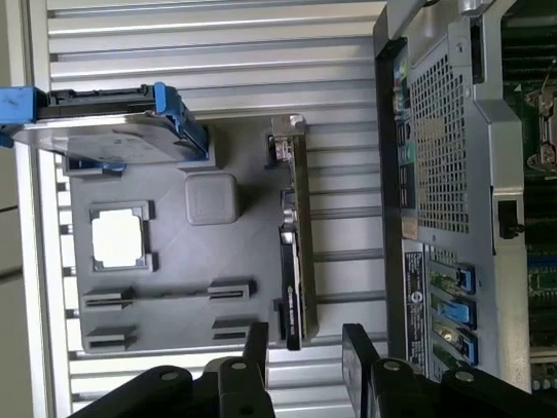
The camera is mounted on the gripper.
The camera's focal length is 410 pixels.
### From the camera's point of view, is the square processor at column 117, row 237 more than 180 mm away? Answer yes or no.
Yes.

### What distance separates point column 391, row 404 from the camera? Use millimetres. Number only.
92

### From where this photo was taken, how far away is point column 346, row 282? Use millimetres. Number only.
376

### Quick check: how far is point column 208, row 68 from point column 346, row 282? Use millimetres. Number only.
236

